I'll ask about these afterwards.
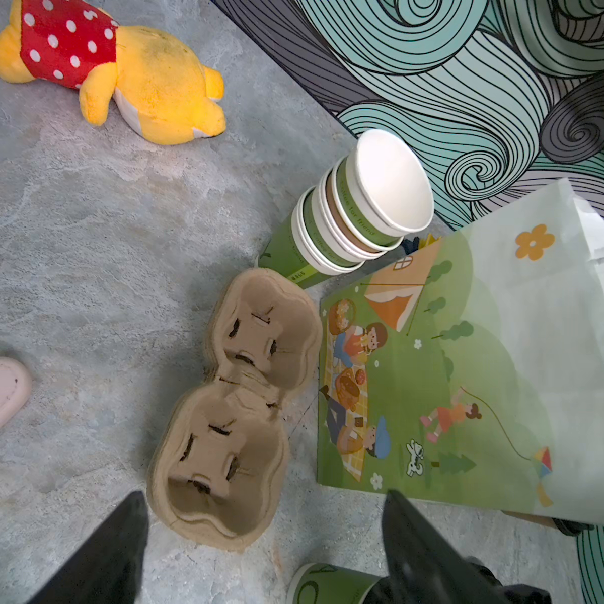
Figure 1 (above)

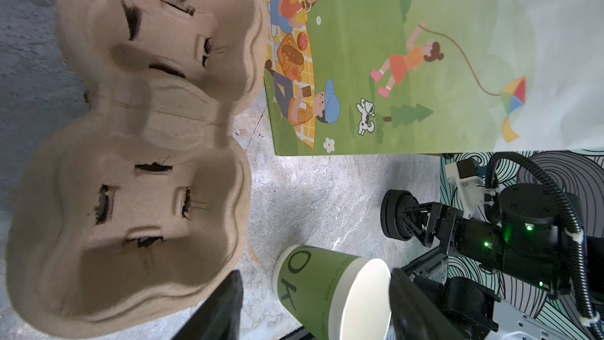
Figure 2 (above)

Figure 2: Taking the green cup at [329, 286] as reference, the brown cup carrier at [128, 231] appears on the left side in the photo.
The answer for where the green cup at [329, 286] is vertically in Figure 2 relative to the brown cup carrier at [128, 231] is down.
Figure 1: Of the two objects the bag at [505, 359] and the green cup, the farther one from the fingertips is the green cup.
